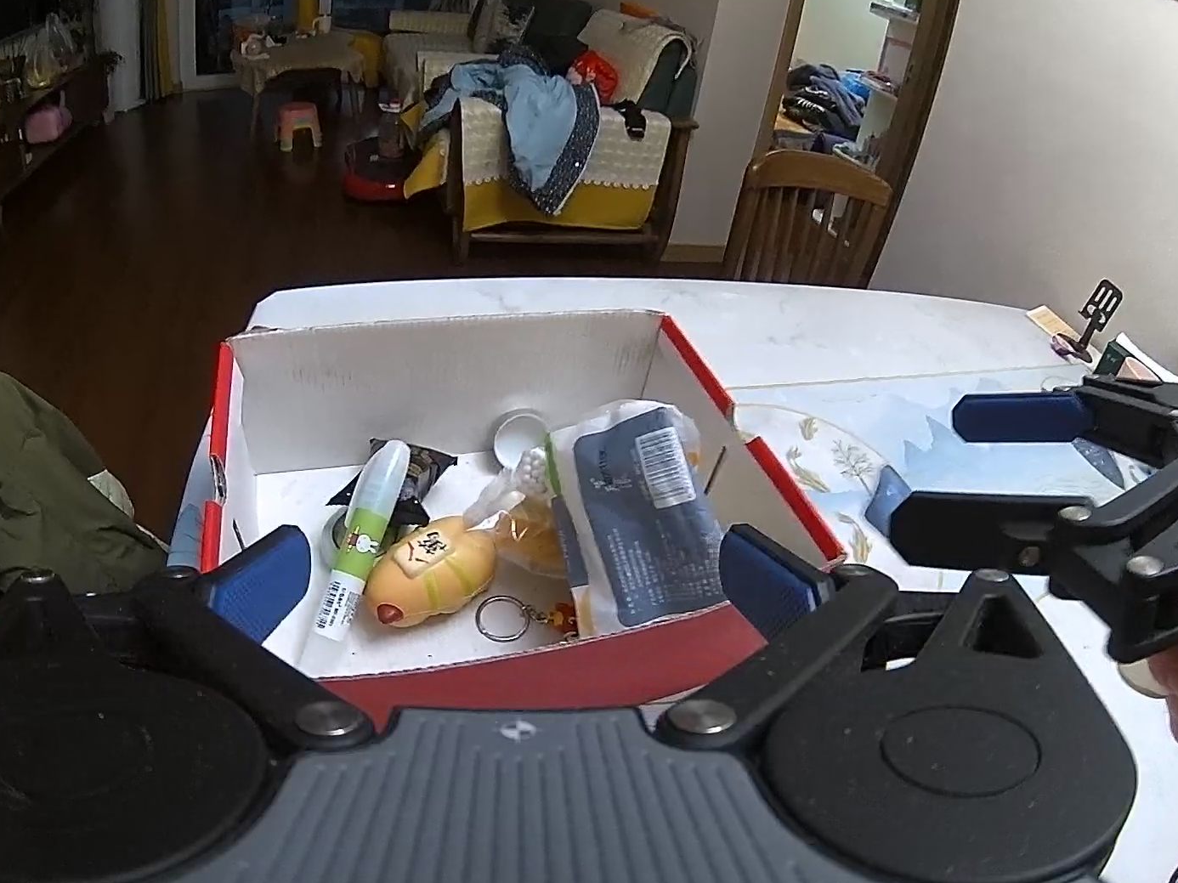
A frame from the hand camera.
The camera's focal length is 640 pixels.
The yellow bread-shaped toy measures 5 cm across.
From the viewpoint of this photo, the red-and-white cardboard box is 39 cm away.
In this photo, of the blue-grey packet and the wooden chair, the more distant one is the wooden chair.
